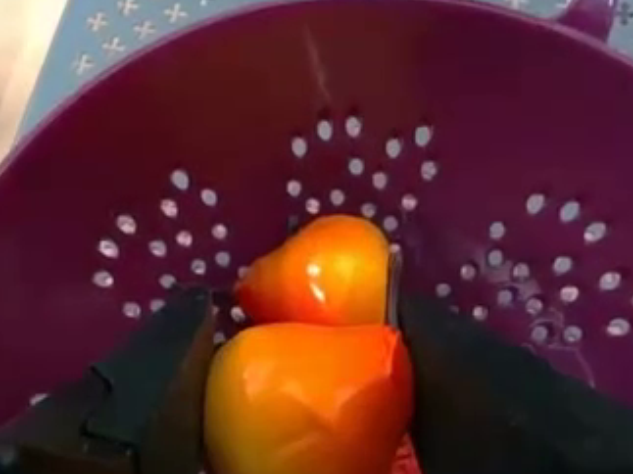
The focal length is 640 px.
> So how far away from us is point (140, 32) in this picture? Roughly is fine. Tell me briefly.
The depth is 193 millimeters.
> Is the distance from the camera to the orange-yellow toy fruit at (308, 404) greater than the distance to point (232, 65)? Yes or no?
No.
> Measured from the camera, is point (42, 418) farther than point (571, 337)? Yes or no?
No.
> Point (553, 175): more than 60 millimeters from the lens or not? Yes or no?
Yes.
